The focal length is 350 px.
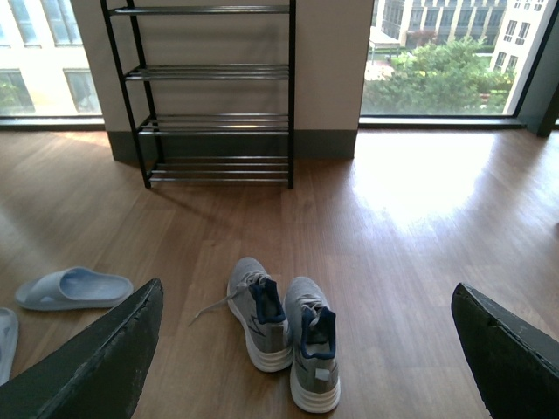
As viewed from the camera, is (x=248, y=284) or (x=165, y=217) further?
(x=165, y=217)

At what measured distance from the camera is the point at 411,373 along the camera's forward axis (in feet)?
2.051

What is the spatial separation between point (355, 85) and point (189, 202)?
699 millimetres

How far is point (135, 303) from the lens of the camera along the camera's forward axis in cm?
8.5

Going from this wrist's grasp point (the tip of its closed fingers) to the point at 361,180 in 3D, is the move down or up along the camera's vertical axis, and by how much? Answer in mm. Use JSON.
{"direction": "up", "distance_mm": 142}

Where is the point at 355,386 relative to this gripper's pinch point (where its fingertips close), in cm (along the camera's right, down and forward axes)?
(12.6, 28.2, 51.0)

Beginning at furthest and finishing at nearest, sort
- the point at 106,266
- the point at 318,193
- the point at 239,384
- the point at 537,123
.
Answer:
the point at 537,123 > the point at 318,193 > the point at 106,266 > the point at 239,384

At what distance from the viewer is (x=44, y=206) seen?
1.072 meters

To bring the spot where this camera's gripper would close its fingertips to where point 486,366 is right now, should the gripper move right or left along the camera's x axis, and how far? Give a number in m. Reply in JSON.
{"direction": "right", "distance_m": 0.043}

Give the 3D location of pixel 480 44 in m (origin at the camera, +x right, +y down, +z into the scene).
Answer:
(0.913, -0.771, 1.564)

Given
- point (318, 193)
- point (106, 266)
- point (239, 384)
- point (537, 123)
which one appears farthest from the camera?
point (537, 123)

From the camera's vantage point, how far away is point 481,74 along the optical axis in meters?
1.630

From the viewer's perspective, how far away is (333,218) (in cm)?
102.8

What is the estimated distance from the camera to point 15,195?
1.122m

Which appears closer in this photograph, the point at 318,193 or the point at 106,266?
the point at 106,266

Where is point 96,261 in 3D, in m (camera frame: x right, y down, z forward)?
(-0.455, 0.119, 0.858)

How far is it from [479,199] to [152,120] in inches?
46.12

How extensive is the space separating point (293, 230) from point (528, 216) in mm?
722

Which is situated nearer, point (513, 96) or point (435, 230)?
point (435, 230)

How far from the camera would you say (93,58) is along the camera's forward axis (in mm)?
1183

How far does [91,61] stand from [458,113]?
1.640 m

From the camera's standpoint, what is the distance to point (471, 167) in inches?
52.67

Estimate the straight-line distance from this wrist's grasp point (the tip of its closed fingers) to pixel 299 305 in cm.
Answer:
55.5

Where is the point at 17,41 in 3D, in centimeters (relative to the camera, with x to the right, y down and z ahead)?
(-114.9, -75.6, 151.4)

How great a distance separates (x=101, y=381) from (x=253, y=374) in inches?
24.43

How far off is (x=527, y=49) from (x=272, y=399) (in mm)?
1833

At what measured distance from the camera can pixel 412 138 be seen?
159.9cm
